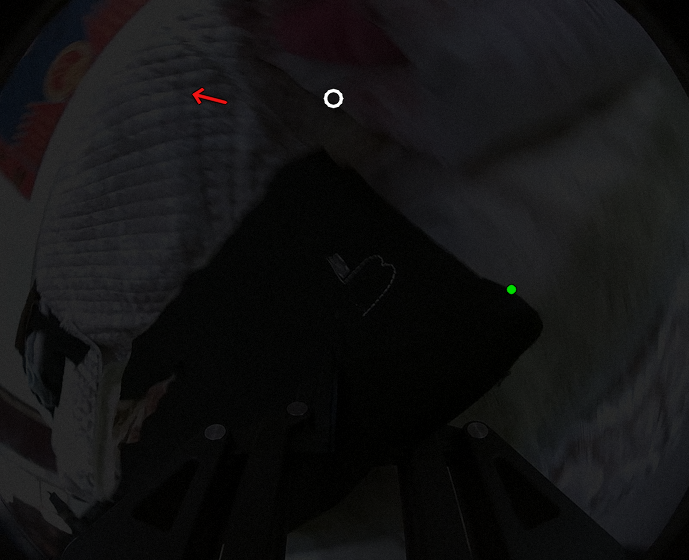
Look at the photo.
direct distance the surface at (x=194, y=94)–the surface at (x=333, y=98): 24.5 cm.
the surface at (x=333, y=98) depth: 34.2 cm.
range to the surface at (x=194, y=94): 30.9 cm.
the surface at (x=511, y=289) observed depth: 10.7 cm.
